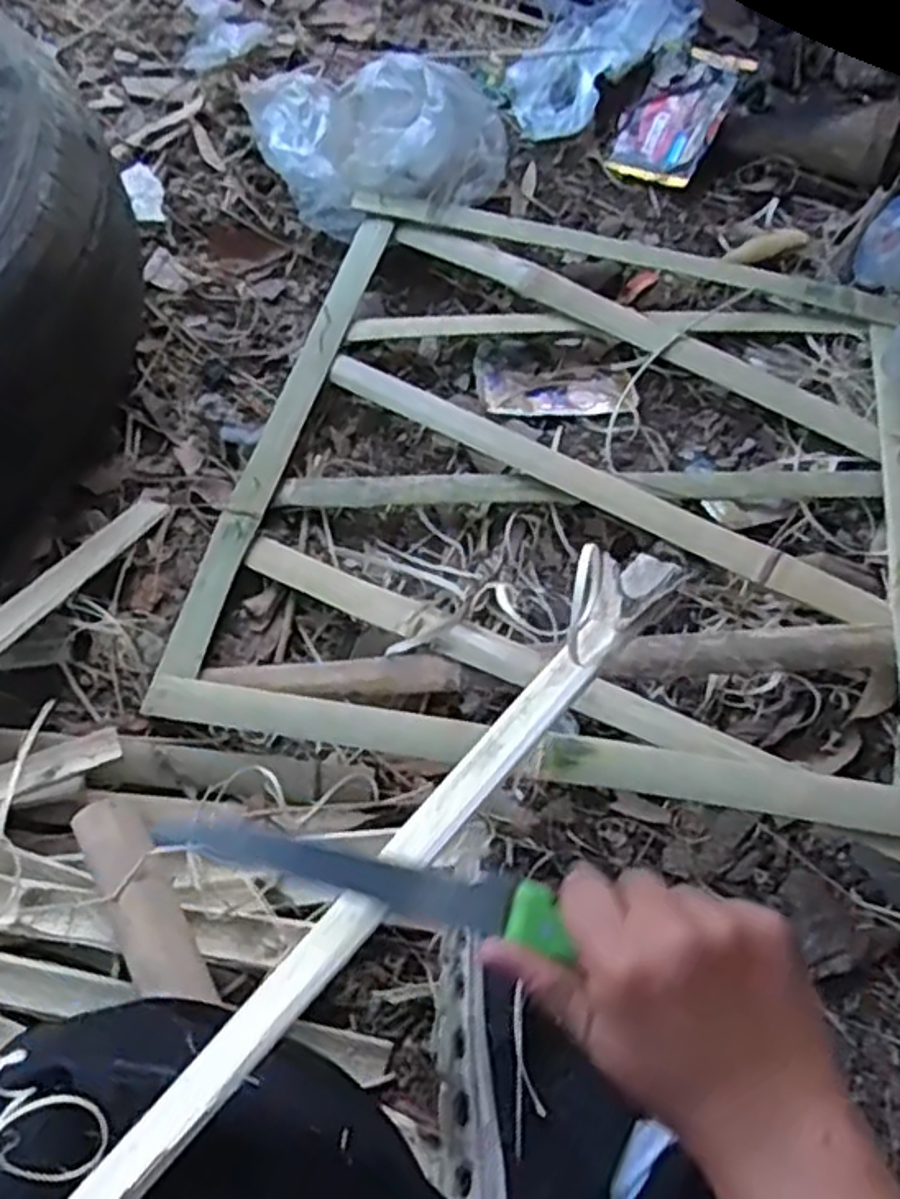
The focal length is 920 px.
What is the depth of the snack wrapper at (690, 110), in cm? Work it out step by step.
Edge pixels: (713, 51), (636, 181)
Physical size ≈ 15.0 cm
Size in pixels = √((713 - 636)² + (181 - 51)²) = 151 px
Depth = focal length · physical size / size in pixels = 920 · 15.0 / 151 = 91.4 cm
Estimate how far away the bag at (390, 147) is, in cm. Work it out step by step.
Edge pixels: (271, 169), (496, 105)
Physical size ≈ 21.8 cm
Size in pixels = √((496 - 271)² + (169 - 105)²) = 234 px
Depth = focal length · physical size / size in pixels = 920 · 21.8 / 234 = 85.7 cm
